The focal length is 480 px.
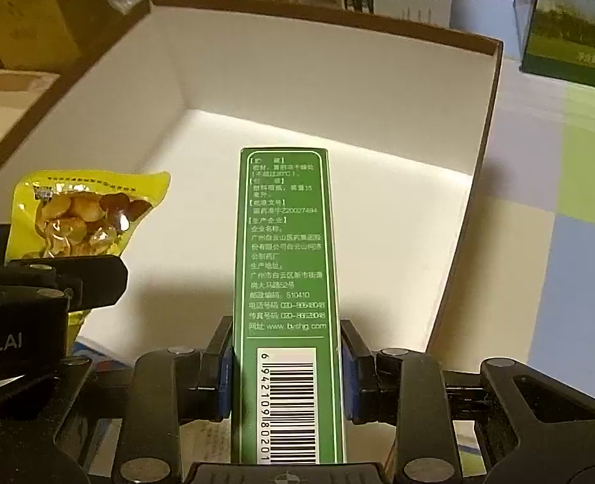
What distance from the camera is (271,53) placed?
0.935 ft

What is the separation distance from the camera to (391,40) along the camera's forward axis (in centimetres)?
24.5

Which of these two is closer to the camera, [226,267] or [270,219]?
[270,219]

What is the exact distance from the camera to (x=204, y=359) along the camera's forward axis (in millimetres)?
103

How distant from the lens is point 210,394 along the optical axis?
9.5cm

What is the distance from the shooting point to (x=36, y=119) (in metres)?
0.246

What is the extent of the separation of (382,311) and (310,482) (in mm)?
224

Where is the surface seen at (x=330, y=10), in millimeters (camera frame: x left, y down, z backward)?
(-19, -132, -253)

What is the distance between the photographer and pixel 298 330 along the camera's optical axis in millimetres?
120

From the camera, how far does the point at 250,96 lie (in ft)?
1.068

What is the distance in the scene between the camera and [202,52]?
1.001ft

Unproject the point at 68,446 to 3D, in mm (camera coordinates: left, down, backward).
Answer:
(36, 33, -65)

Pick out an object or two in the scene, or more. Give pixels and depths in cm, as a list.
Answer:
- green carton (286, 285): 12.6 cm

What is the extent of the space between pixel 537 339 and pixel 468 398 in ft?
0.639

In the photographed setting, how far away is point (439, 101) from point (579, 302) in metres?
0.147

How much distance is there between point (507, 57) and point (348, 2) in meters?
0.150

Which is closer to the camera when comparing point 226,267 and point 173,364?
point 173,364

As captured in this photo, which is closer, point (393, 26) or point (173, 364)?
point (173, 364)
